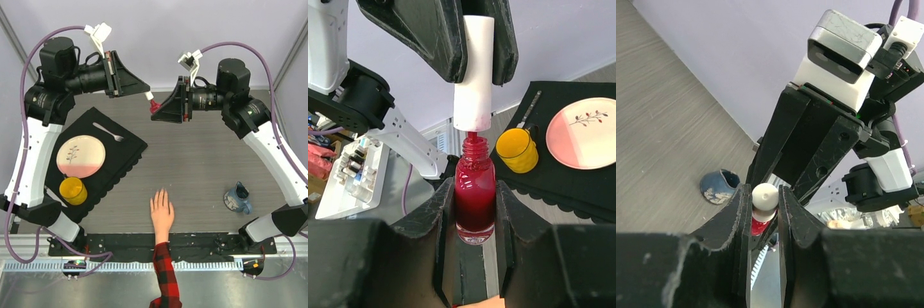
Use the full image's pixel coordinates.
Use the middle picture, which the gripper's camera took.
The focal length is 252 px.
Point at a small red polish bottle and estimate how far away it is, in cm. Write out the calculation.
Location: (474, 192)
Opposite edges: (454, 188), (495, 188)
Span in the image = 495 − 454 = 41 px
True span ≈ 2.0 cm
Distance = focal length × true span ÷ span in the image = 252 × 2.0 ÷ 41 = 12.3 cm
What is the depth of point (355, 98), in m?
0.389
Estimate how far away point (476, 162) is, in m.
0.117
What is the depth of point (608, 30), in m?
0.702
